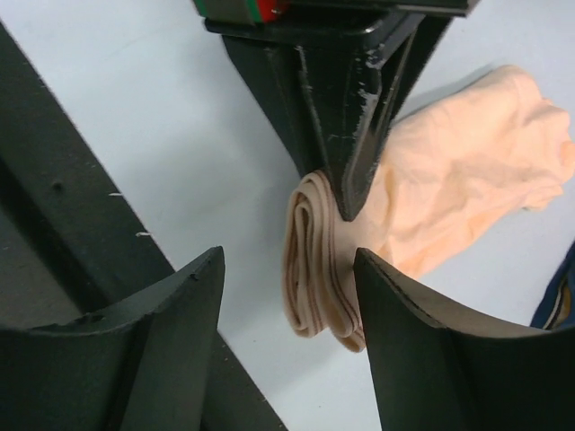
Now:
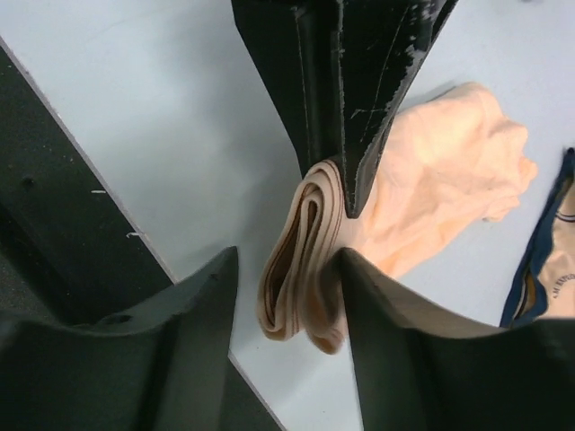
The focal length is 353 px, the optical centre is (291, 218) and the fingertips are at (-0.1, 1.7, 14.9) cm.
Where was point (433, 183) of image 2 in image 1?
[462, 177]
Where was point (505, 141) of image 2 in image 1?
[543, 129]
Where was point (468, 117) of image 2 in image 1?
[501, 105]
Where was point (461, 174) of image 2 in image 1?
[493, 166]
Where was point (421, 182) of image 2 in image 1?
[449, 177]
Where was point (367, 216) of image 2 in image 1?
[381, 217]
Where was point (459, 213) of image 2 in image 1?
[490, 206]
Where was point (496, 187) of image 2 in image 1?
[532, 178]
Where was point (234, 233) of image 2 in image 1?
[249, 233]
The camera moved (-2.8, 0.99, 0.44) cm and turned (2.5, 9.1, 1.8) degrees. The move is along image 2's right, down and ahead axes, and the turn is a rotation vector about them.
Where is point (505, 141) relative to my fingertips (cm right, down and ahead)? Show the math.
In image 1: (543, 129)
Lens distortion: small
Without the rotation = (543, 129) rotated by (-2.5, -9.1, -1.8) degrees = (462, 146)
Shift in x = 462 − 505 = -43 px
Pixels from centre = 462 − 291 = 171 px
Depth = (focal length × move right − pixels from centre × move ahead) / shift = (353 × (-2.8) − 171 × 0.44) / (-43) = (-988.4 − 75.24) / (-43) = -1063.64 / (-43) = 24.7 cm
Right of the camera ≈ 15.2 cm
Down from the camera ≈ -5.5 cm
From the fingertips = (right, down, depth) − fingertips = (15.2, -5.5, 24.7) − (-0.1, 1.7, 14.9) = (15.3, -7.2, 9.8) cm
Would the fingertips close on that exact spot? no
